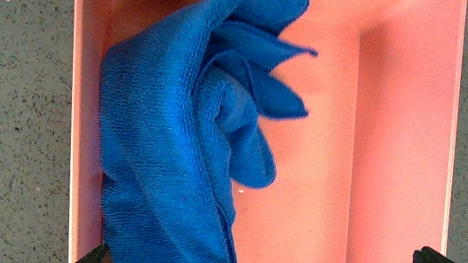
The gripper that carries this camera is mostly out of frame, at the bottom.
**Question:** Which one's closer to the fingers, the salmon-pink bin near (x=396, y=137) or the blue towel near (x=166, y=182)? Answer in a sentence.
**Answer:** Of the salmon-pink bin and the blue towel, the one closer to the gripper's fingertips is the blue towel.

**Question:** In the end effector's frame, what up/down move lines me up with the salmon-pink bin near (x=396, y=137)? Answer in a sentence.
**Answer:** The gripper's vertical error to the salmon-pink bin near (x=396, y=137), expressed in its own frame, is 4.7 cm down.

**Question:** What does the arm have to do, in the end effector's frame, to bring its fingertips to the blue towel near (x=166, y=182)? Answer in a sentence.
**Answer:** In the gripper's own frame, the offset from the fingertips to the blue towel near (x=166, y=182) is 4.7 cm left, 4.5 cm down and 11.5 cm forward.

